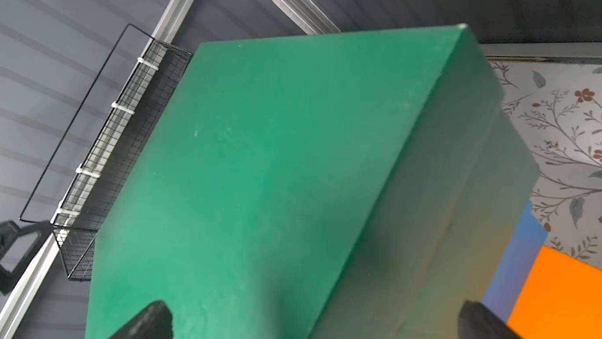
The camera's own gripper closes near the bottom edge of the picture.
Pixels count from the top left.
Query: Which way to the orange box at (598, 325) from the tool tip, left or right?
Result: right
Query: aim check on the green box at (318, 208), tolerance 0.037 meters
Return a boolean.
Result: true
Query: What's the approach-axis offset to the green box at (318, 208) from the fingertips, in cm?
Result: 2.5 centimeters
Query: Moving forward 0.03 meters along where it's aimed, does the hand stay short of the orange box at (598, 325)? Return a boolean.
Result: true
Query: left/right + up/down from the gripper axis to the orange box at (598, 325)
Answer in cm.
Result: 19.6 centimeters right / 10.9 centimeters down
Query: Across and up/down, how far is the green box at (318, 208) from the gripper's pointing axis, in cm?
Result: 0.1 centimeters left / 2.2 centimeters up
